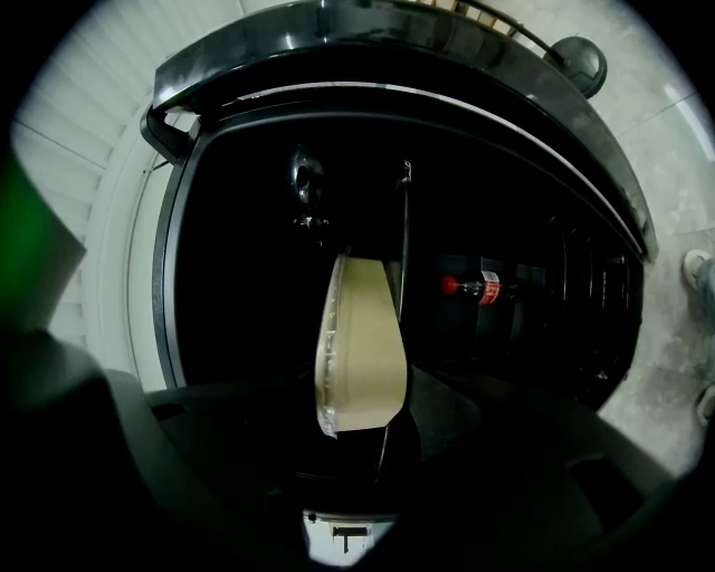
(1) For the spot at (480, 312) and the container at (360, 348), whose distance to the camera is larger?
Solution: the spot at (480, 312)
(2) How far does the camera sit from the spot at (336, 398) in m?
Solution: 0.078 m
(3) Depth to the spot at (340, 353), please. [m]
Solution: 0.085 m
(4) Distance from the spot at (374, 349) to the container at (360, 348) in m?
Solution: 0.008 m
